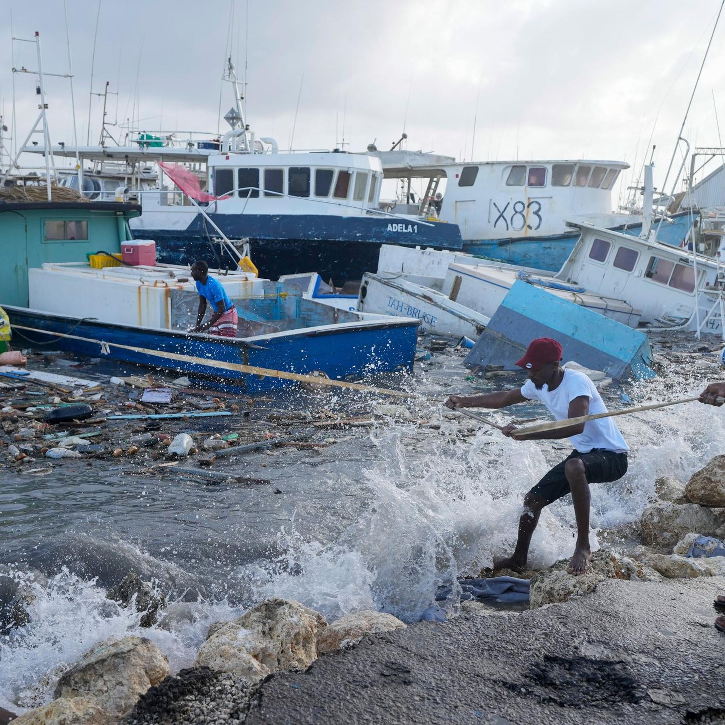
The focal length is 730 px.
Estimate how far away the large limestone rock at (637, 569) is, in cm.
397.5
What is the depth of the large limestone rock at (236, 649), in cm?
308.4
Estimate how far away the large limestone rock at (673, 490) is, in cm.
592.2
